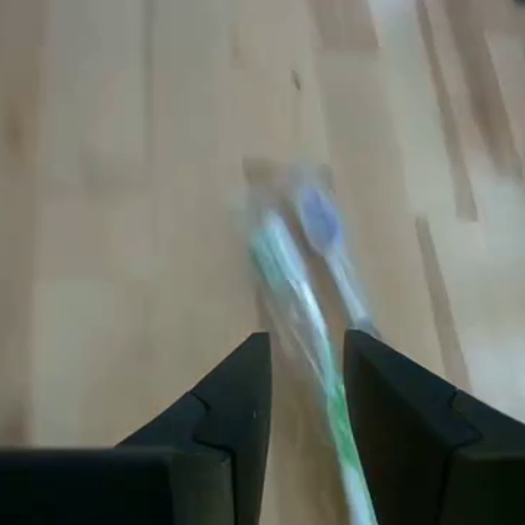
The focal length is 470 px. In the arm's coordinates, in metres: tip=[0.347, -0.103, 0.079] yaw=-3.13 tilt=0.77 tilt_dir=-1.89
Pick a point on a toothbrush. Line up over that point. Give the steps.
Toothbrush: at (276, 255)
Where the gripper would land: (228, 392)
Offset right in the image ≈ 0.019 m
Offset up in the image ≈ 0.058 m
Image right, in the arm's axes = (cos(yaw), sin(yaw)) = (cos(-3.13), sin(-3.13)) = (-1.000, -0.012)
Image up, in the arm's axes = (-sin(yaw), cos(yaw)) = (0.012, -1.000)
Move = offset right × image right + offset up × image up = 0.019 × (-1.000, -0.012) + 0.058 × (0.012, -1.000) = (-0.018, -0.058) m
Target = tip + move = (0.347, -0.103) + (-0.018, -0.058) = (0.329, -0.161) m
Length of the move = √((-0.018)² + (-0.058)²) = 0.061 m
Lined up already (within 0.02 m)? 0.061 ≥ 0.02, so no
